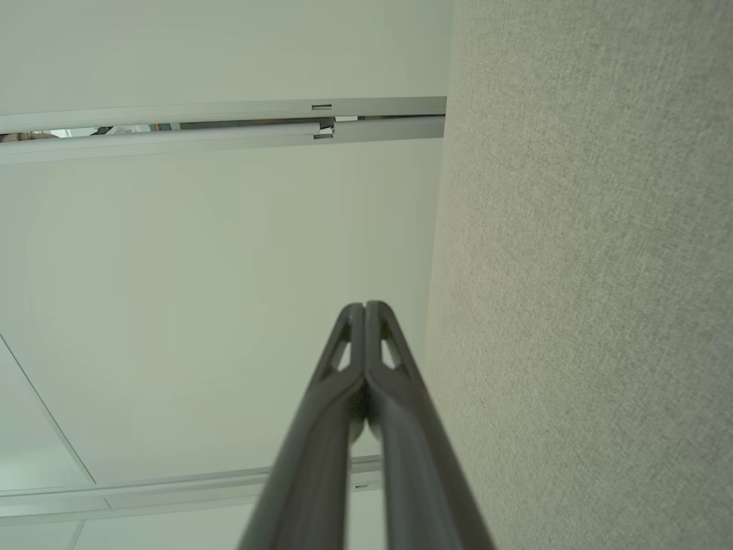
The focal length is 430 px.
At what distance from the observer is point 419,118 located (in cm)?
79.4

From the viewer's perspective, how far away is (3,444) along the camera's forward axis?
110.6 cm

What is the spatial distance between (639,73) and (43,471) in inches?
63.33

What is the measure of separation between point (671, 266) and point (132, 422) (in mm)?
1297

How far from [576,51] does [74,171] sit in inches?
33.93

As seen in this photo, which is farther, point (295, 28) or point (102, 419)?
point (102, 419)

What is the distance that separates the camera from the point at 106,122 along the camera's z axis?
0.73 metres

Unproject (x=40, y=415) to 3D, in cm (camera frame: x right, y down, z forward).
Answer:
(-86.1, 37.1, 106.7)

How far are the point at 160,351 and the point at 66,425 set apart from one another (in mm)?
404

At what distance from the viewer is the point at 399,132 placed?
801mm

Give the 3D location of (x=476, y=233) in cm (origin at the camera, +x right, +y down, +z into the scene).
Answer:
(8.7, -3.3, 34.4)

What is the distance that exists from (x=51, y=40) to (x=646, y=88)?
2.770 feet

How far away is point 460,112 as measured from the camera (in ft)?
1.25

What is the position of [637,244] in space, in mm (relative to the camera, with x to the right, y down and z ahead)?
(112, -13, 179)

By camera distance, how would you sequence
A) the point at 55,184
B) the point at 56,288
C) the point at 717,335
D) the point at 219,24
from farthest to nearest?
the point at 56,288
the point at 55,184
the point at 219,24
the point at 717,335

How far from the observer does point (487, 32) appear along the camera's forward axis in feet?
1.02

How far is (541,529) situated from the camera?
0.901 ft

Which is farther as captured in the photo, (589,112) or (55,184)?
(55,184)

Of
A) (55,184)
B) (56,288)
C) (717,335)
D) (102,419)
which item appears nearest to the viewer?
(717,335)

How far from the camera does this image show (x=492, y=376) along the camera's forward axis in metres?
0.33

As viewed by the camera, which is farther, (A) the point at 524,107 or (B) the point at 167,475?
(B) the point at 167,475

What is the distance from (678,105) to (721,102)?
1.6 centimetres

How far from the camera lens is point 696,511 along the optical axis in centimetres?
16.4
